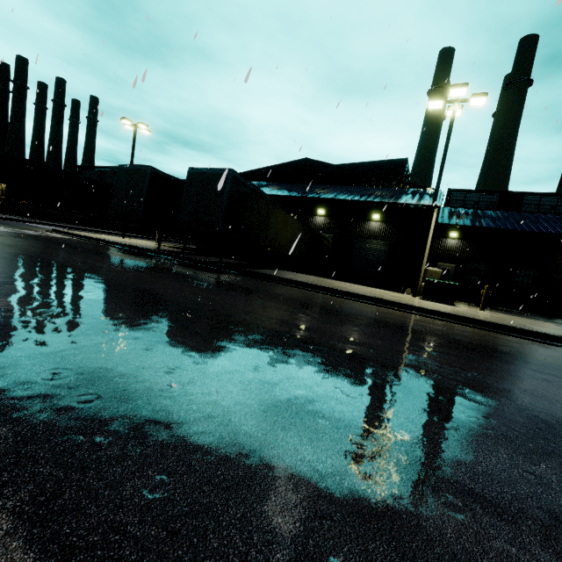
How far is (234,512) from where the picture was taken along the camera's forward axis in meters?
1.49

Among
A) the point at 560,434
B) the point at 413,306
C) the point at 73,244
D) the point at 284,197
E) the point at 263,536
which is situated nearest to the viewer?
the point at 263,536

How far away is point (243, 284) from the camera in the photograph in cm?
1055

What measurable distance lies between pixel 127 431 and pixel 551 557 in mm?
2622

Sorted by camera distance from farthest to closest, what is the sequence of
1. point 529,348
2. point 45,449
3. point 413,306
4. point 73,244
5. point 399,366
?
point 73,244
point 413,306
point 529,348
point 399,366
point 45,449

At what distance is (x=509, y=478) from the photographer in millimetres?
2133

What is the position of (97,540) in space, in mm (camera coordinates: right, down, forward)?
(-819, 1155, 1251)

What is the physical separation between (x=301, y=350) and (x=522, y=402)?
2924 millimetres

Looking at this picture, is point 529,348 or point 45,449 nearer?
point 45,449

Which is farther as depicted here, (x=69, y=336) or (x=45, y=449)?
(x=69, y=336)

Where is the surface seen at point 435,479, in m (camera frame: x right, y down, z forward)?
(1.10, 1.40, 1.99)

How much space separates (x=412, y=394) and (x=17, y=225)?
103ft

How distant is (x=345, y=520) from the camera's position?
1554mm

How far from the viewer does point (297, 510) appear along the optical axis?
156 centimetres

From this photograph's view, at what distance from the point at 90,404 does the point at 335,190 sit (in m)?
22.9

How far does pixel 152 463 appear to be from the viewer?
1.72 metres

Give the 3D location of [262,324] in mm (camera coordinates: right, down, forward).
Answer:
(-357, 822, 5312)

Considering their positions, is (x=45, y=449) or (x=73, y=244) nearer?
(x=45, y=449)

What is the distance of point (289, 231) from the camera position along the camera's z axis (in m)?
18.2

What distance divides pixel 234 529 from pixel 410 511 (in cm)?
106

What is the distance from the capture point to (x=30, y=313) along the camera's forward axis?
12.7ft

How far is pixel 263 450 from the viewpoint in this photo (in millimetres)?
1991

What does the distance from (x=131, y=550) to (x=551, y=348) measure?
10776mm
